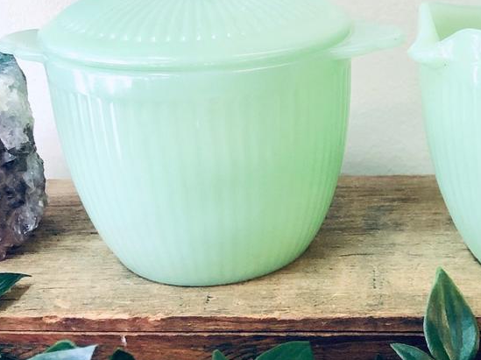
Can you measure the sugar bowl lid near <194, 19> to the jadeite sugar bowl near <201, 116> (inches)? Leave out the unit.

1.2

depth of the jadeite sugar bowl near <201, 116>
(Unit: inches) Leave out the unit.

16.2

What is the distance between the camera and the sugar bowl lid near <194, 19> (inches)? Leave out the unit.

16.3

